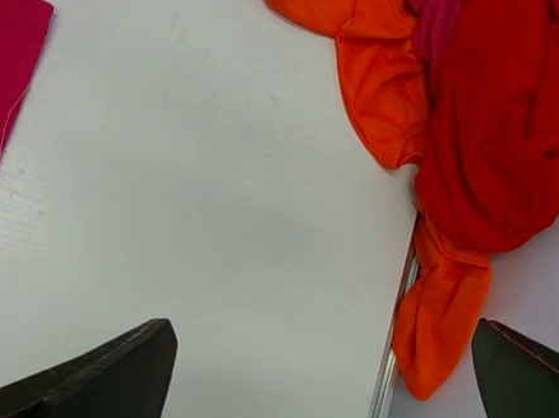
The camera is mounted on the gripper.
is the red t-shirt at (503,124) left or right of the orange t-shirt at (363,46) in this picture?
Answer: right
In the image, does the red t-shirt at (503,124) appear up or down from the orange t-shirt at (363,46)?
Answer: down
